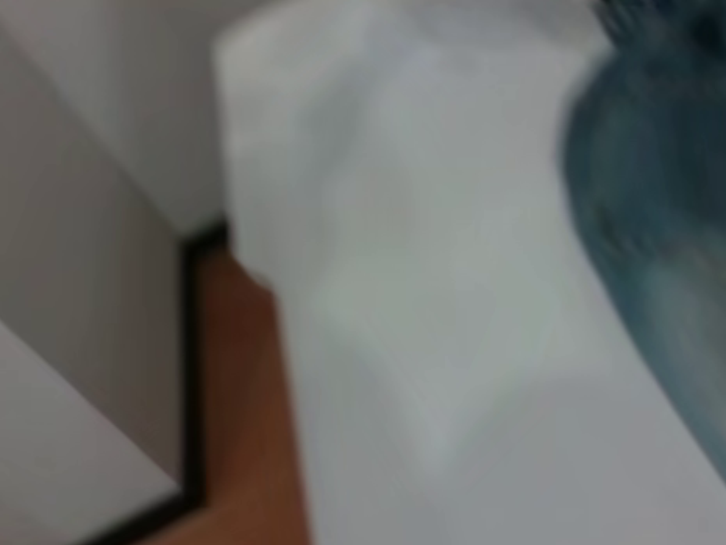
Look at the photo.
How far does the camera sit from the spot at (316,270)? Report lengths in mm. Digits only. 511
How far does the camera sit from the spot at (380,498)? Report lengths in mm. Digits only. 376
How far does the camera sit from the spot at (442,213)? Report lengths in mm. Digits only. 491
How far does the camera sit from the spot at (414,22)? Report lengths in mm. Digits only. 663
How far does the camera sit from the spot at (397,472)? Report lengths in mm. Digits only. 380
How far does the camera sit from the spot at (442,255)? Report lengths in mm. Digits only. 466
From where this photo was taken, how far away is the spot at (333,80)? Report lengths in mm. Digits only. 664
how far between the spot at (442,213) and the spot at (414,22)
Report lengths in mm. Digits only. 224
